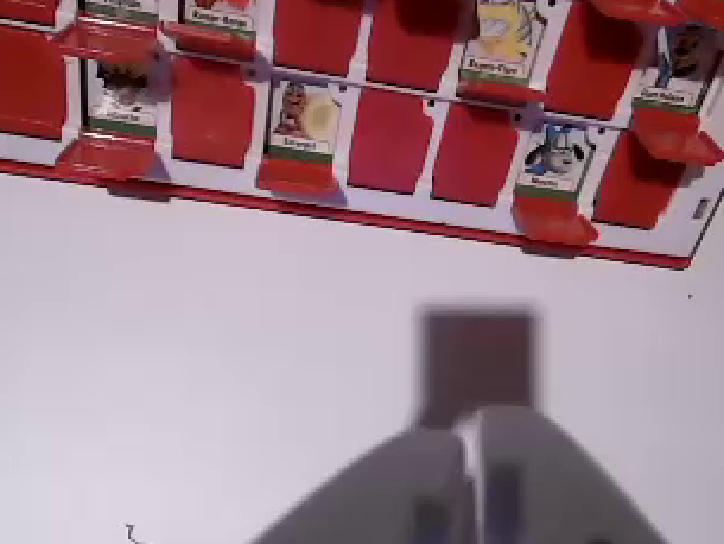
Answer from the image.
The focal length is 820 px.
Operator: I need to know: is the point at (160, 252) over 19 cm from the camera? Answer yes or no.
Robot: yes
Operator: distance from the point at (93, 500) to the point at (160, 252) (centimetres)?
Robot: My estimate is 9.2 cm.
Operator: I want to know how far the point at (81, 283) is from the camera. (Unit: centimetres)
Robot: 30.2 cm from the camera.
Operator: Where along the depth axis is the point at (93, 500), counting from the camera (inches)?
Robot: The point at (93, 500) sits about 11.2 in away.
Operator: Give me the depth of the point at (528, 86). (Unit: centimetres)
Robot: The depth is 28.9 cm.
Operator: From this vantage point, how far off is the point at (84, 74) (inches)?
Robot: Roughly 11.2 in.
